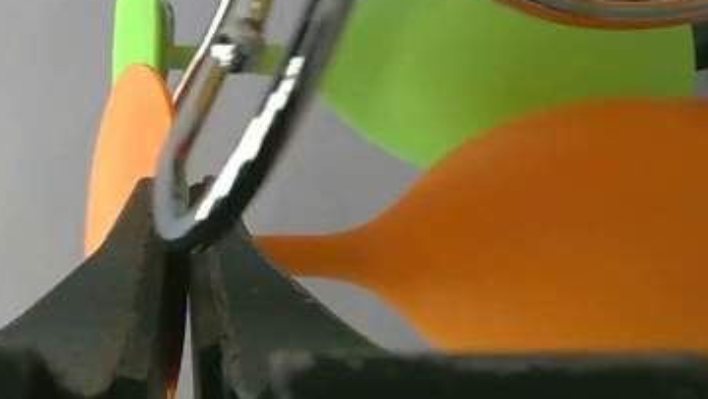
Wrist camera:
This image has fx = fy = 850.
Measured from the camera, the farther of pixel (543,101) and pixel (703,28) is pixel (703,28).
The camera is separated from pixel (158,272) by 0.102 m.
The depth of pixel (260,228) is 0.710 m.
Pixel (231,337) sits 0.081 m from the camera.
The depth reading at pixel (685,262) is 0.185 m.
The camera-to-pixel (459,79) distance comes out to 0.254 m.
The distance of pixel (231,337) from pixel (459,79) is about 0.184 m.
